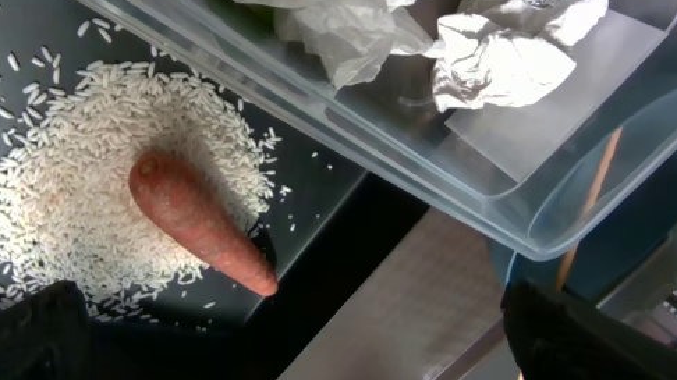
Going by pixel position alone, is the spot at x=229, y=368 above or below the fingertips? below
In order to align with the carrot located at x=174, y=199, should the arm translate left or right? left
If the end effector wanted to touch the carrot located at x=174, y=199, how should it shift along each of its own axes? 46 mm left; 28 mm down; 82 mm forward
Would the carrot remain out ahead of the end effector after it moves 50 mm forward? yes
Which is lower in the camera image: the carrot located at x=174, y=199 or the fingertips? the fingertips
